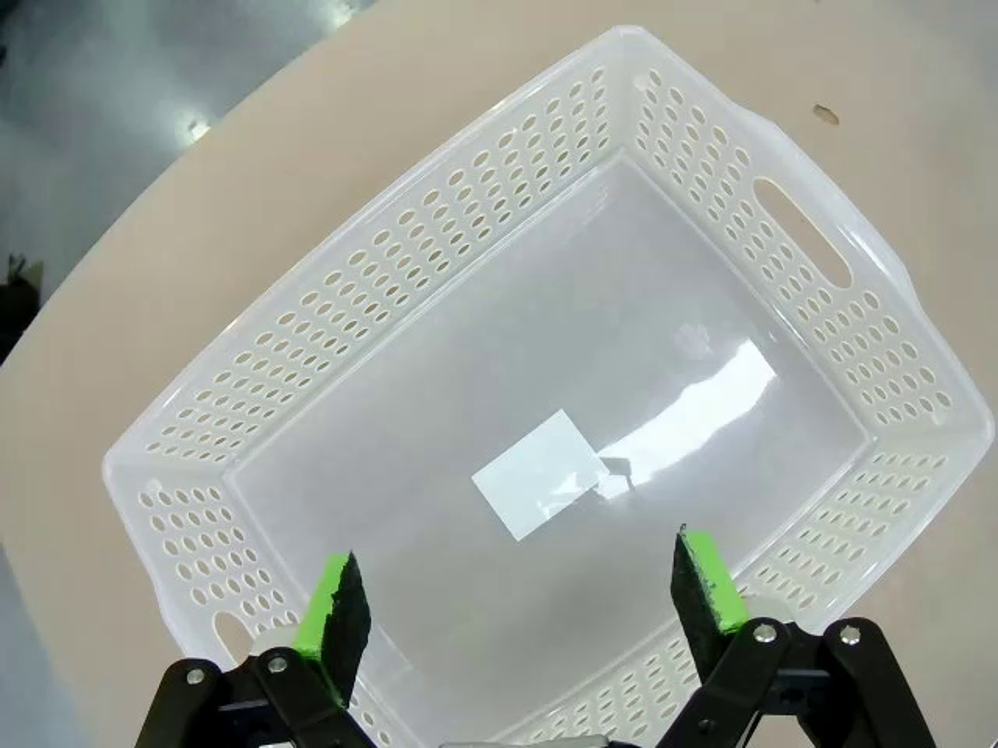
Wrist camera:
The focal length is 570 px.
Does the white label measure wider than 1 cm across? -> yes
How much length does the white label have, in cm? A rough figure will do. -> 5 cm
Report the depth value at the basket. I need it in cm. A rough figure will do. -> 20 cm
At what distance from the camera does the white label appear, in cm? A rough figure will do. -> 24 cm
